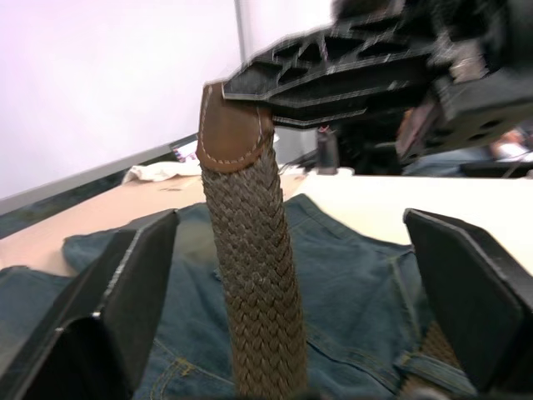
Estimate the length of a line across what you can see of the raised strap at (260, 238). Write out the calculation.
True span ≈ 2.7 cm
Opposite edges: (216, 246), (289, 234)
Span in the image = √((289 - 216)² + (246 - 234)²) = 74 px
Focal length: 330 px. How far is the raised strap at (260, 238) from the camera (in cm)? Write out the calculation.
Distance from the camera = focal length × true span / span in the image = 330 × 2.7 / 74 = 12.0 cm
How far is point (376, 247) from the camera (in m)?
0.357
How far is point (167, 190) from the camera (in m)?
0.634
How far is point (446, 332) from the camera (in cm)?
8.1
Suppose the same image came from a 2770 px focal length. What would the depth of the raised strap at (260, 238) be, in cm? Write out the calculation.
Distance from the camera = focal length × true span / span in the image = 2770 × 2.7 / 74 = 101.1 cm
